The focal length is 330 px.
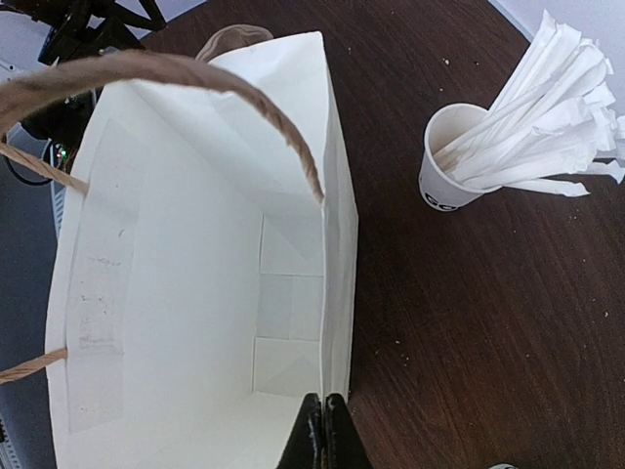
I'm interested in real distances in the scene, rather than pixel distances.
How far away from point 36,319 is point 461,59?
0.779 metres

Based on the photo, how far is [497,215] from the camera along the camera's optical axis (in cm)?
35.6

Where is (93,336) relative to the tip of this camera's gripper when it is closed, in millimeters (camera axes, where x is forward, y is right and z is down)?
(48, -119, 0)

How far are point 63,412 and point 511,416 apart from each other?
0.421m

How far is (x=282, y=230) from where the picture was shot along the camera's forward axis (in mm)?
375

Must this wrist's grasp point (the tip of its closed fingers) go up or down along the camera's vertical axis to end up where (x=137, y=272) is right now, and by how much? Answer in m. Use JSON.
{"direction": "up", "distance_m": 0.031}

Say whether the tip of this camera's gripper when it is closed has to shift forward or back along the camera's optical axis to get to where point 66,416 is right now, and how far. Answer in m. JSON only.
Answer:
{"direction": "forward", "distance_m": 0.020}

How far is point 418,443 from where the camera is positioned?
0.311 meters

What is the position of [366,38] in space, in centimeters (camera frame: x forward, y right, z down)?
(43.1, 7.3, -28.6)

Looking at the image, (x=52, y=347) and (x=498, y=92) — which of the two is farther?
(x=498, y=92)

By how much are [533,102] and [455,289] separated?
0.714ft

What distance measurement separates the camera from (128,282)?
0.170 meters

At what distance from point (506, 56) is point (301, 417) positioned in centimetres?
54.1

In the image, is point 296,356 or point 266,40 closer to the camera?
point 296,356

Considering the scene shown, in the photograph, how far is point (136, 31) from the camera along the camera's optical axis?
1.634ft

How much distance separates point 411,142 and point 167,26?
1.610 feet

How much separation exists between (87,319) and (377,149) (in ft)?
1.143

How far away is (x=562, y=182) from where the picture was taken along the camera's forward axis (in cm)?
15.5

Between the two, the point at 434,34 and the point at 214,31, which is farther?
the point at 214,31

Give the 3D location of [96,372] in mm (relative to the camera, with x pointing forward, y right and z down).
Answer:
(138, -117, 74)

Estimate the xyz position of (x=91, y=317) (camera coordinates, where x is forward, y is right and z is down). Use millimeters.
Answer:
(141, -118, 44)

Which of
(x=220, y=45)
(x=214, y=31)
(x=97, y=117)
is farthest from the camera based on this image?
(x=214, y=31)

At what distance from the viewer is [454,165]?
278 mm

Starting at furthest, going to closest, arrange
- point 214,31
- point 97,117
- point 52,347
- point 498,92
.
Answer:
point 214,31, point 498,92, point 97,117, point 52,347

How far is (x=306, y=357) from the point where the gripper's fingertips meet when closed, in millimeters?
263

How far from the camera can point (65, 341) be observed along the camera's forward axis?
0.405ft

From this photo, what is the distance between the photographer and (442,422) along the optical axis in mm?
313
